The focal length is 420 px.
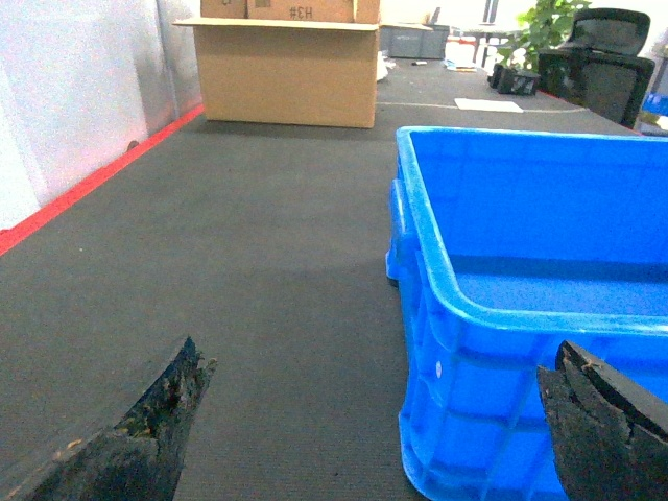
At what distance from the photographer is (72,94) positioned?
74.6 centimetres

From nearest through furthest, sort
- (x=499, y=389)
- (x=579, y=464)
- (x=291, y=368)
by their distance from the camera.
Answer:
(x=579, y=464)
(x=499, y=389)
(x=291, y=368)

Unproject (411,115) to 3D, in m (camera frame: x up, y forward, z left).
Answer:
(0.446, 1.290, -0.207)

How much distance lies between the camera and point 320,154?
92.7 cm

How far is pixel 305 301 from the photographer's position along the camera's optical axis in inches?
18.69

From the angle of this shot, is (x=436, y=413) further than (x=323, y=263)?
No

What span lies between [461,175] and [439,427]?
315mm

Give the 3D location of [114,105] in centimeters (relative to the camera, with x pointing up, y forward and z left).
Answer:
(32.3, 87.3, 47.7)

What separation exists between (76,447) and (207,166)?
84.2 centimetres

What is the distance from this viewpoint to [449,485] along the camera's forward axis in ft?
0.928

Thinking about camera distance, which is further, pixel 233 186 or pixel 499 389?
pixel 233 186

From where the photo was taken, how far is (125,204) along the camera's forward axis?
688mm

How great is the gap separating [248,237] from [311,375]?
0.280m

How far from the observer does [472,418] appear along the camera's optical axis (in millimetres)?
239

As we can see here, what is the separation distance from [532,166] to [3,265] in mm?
650

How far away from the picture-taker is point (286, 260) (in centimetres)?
55.0

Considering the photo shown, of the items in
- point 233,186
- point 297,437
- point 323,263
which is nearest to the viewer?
point 297,437

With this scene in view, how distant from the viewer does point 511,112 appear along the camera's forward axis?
139.0cm

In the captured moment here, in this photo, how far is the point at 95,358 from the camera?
39.5 centimetres

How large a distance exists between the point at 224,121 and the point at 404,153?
87.9 centimetres

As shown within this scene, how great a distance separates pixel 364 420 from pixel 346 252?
10.66 inches

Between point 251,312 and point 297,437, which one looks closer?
point 297,437

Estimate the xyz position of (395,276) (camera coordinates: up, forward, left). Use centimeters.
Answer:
(-1.7, 48.2, -5.8)
